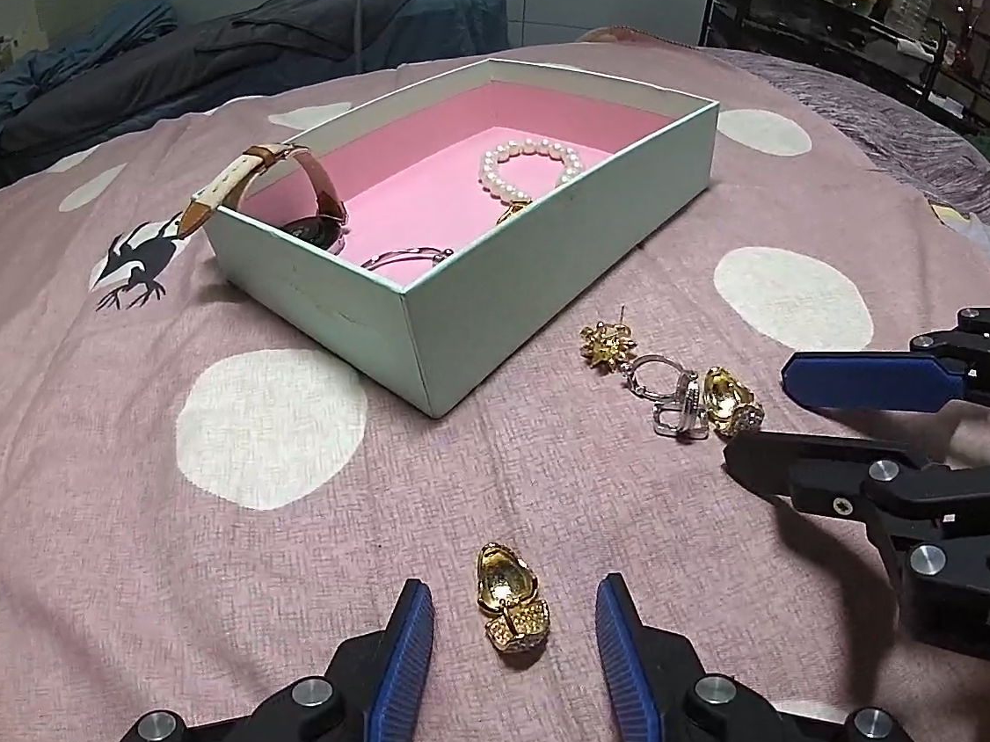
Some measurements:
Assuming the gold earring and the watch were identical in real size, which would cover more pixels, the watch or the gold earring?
The gold earring.
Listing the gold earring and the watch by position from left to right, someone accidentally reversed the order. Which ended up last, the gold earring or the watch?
The watch.
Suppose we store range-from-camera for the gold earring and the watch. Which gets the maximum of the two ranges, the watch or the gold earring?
The watch.
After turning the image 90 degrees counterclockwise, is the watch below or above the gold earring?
Below.
